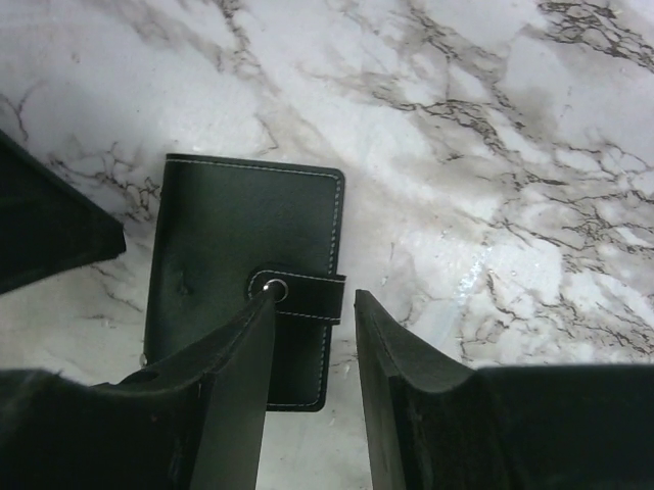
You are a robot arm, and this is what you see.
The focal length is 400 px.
Q: Determine how far the end effector tips are from the card holder at pixel <246, 227>. Tell me briefly.
A: 4.4cm in a straight line.
Q: Determine how far the end effector tips are from the black cover at pixel <55, 232>. Tell me briefly.
A: 8.8cm in a straight line.
